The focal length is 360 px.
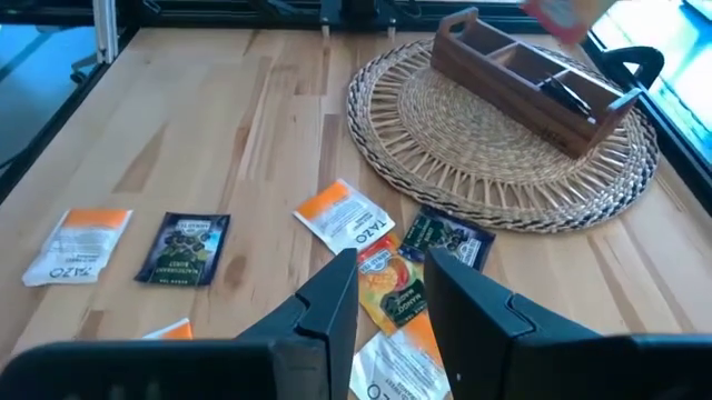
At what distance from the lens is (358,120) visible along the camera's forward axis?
44.4 cm

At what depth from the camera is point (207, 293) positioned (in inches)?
12.03

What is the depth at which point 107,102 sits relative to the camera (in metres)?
0.460

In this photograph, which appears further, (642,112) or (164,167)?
(642,112)

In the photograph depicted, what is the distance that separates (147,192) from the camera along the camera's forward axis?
1.216 feet

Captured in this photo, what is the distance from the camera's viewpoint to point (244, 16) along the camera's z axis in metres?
0.583

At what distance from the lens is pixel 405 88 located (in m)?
0.487

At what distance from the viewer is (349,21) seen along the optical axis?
57.5 centimetres

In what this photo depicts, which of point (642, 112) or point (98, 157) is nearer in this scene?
point (98, 157)

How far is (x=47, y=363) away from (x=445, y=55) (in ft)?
1.730

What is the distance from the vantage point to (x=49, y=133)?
1.374ft

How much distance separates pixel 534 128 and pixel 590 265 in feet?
0.584

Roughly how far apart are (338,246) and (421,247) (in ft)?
0.250

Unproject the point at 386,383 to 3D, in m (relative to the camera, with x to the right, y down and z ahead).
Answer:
(0.018, 0.133, 0.263)

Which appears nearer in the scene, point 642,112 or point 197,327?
point 197,327

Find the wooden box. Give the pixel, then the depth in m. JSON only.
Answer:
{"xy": [523, 81], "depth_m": 0.415}

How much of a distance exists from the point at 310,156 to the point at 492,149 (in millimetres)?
208

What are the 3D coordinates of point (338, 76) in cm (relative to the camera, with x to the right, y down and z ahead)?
(-3.4, -18.0, 51.1)
